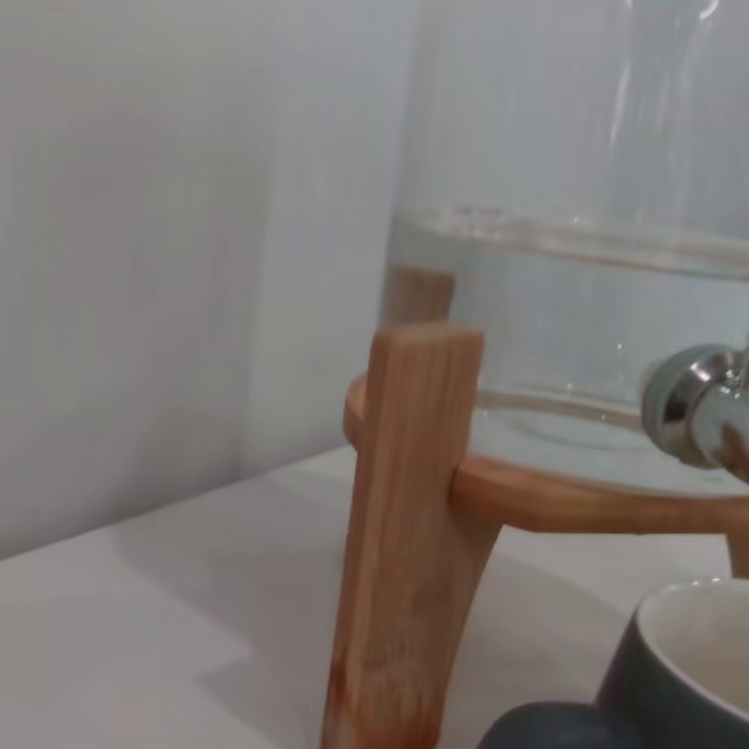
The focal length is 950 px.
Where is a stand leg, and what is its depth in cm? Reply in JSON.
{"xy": [417, 554], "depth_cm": 27.9}
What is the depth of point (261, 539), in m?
0.455
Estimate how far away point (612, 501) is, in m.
0.269
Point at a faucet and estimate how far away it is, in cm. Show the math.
Pixel: (695, 394)
Edges: (695, 347), (695, 465)
Apparent span = 465 − 347 = 118 px
Physical span ≈ 3.2 cm
Depth = focal length × physical span / apparent span = 950 × 3.2 / 118 = 25.8 cm
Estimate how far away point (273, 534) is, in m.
0.462
